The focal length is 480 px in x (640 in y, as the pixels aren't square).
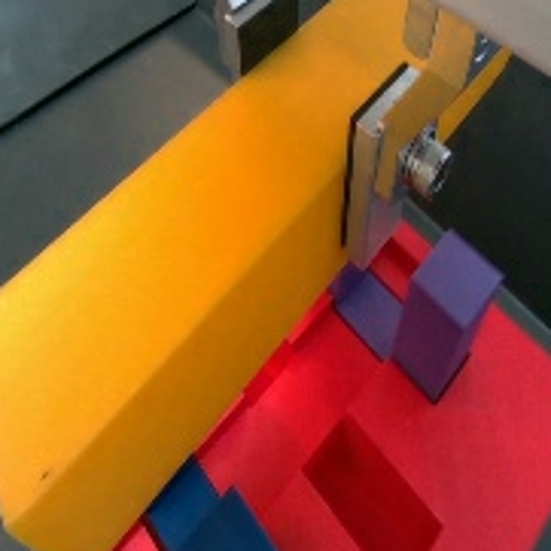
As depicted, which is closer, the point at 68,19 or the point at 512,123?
the point at 512,123

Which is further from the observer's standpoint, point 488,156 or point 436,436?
point 488,156

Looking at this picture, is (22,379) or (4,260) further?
(4,260)

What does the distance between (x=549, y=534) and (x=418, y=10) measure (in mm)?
253

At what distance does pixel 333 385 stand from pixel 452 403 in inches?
2.49

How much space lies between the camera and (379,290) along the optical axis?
0.29m

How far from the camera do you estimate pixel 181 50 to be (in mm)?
473

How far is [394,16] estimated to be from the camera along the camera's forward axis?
14.2cm

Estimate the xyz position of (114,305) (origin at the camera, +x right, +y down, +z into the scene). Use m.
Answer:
(-0.032, 0.005, 0.096)

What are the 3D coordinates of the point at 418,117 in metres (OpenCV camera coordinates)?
(0.031, -0.026, 0.103)

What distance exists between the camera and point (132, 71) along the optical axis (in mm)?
460

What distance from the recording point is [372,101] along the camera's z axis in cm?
11.1

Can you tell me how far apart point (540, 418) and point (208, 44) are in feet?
1.27

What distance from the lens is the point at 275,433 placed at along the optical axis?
25.2 cm

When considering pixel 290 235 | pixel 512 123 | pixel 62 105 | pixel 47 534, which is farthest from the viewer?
pixel 62 105

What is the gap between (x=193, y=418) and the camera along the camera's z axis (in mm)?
112

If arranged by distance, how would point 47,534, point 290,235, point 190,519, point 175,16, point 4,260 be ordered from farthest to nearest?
point 175,16 > point 4,260 > point 190,519 > point 290,235 > point 47,534

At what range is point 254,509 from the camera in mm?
234

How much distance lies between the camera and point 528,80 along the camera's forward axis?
0.27 meters

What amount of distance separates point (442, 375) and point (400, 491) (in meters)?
0.05

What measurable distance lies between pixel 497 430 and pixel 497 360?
31 millimetres

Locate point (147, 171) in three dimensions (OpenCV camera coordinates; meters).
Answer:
(-0.030, -0.018, 0.113)

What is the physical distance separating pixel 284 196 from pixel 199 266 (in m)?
0.02
